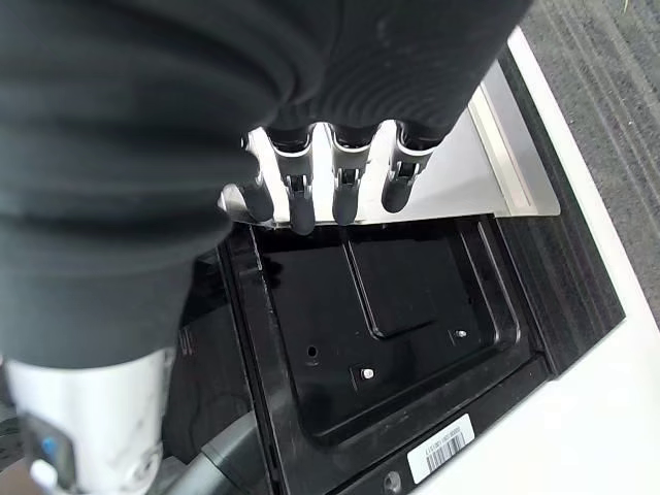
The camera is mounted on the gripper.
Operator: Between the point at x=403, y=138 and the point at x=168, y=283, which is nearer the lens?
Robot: the point at x=168, y=283
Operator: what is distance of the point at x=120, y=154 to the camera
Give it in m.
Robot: approx. 0.046 m
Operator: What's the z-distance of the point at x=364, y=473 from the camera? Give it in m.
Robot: approx. 0.174 m
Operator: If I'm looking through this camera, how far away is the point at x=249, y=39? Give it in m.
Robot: approx. 0.046 m
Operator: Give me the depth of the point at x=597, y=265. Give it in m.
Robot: approx. 0.404 m
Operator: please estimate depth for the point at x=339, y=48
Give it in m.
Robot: approx. 0.058 m
